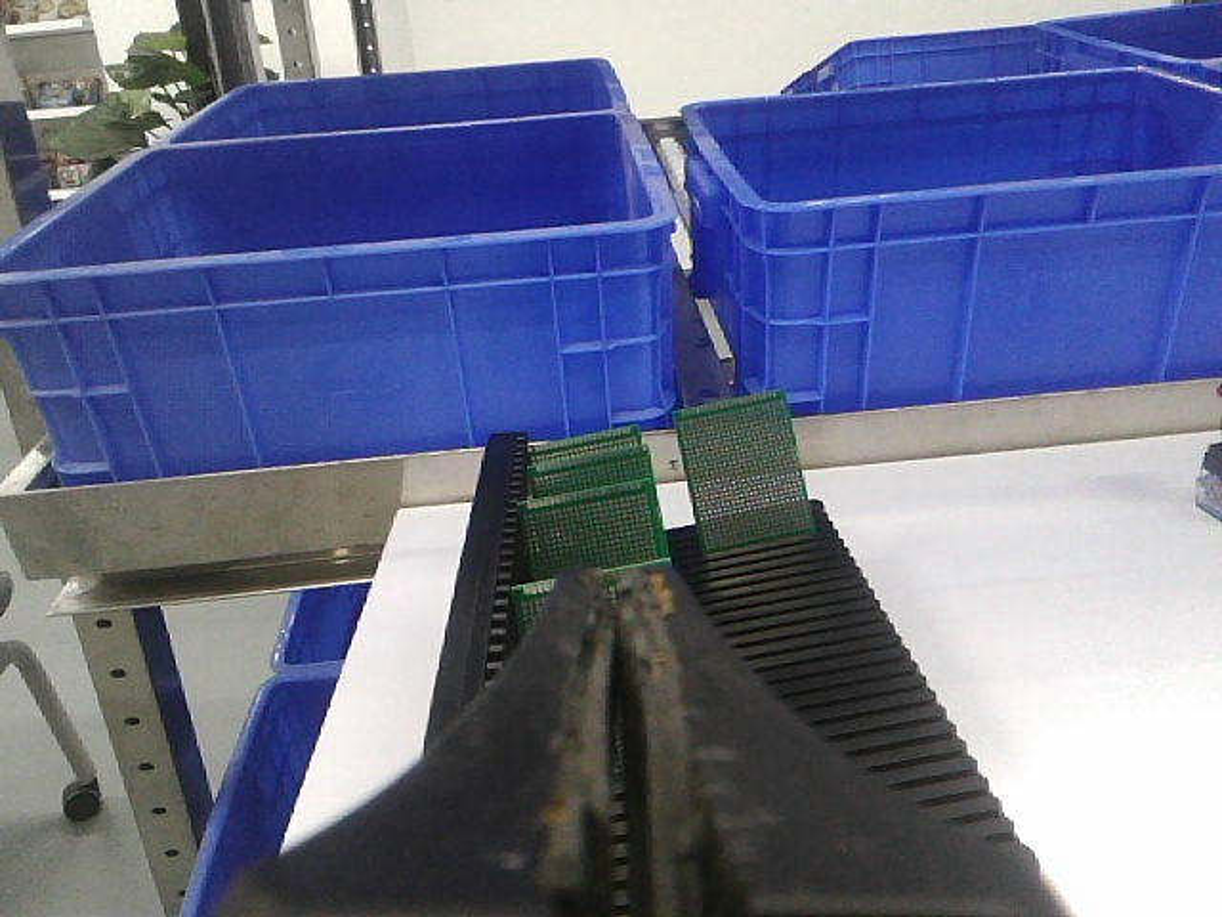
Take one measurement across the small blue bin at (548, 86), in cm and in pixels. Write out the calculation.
Physical size ≈ 41.8 cm
Opposite edges: (195, 115), (620, 83)
Apparent size = sqrt((620 - 195)^2 + (115 - 83)^2) = 426 px
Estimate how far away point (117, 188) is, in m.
0.723
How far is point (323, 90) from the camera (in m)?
1.052
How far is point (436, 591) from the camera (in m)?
0.517
